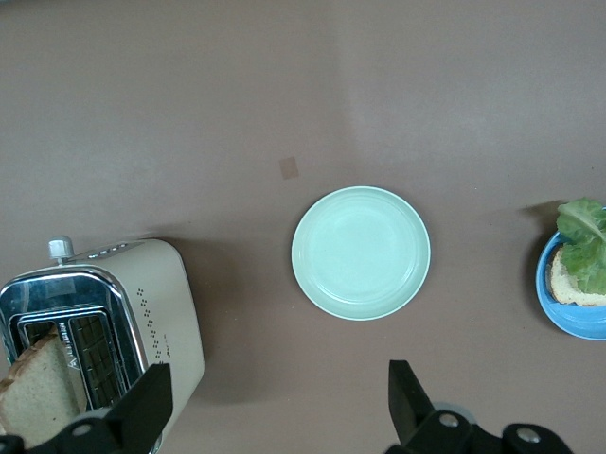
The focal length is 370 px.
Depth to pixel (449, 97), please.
Approx. 0.510 metres
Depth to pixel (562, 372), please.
Approx. 0.570 metres
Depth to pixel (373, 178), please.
Approx. 0.533 metres
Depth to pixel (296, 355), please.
Approx. 0.587 metres
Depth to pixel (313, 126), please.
Approx. 0.525 metres
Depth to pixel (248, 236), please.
Approx. 0.557 metres
